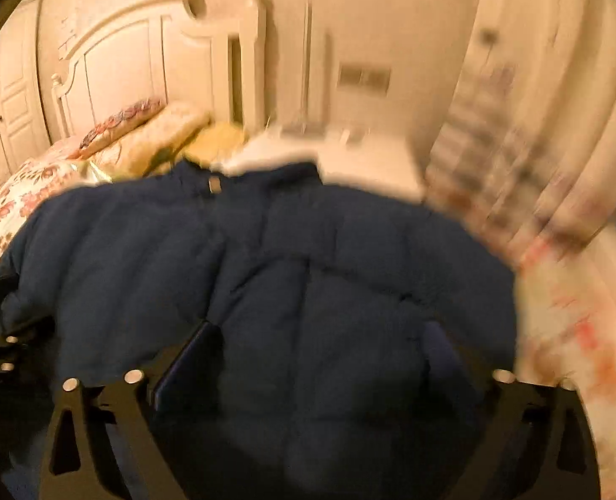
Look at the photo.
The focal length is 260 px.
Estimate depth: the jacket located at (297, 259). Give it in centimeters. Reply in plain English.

From the lens, the jacket located at (297, 259) is about 14.9 centimeters away.

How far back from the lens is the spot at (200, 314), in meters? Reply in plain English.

The range from the camera to the spot at (200, 314) is 0.120 meters.

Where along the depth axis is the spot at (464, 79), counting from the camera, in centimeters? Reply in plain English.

The spot at (464, 79) appears at a camera distance of 45.4 centimeters.

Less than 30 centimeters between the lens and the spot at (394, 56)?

no

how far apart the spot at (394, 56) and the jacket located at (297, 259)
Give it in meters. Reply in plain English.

As the crow flies, the spot at (394, 56) to the jacket located at (297, 259) is 0.873 meters.

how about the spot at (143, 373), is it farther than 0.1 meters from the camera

no

